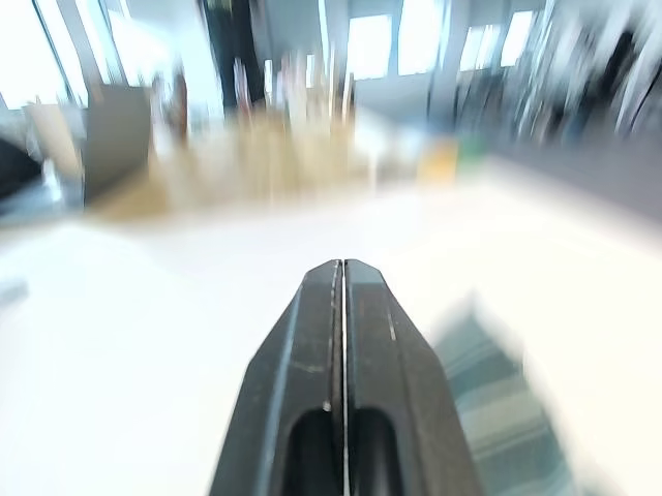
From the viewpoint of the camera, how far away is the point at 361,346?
0.061m

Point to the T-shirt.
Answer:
(497, 404)

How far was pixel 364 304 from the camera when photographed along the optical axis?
0.070 m

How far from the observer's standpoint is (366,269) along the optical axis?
0.279ft
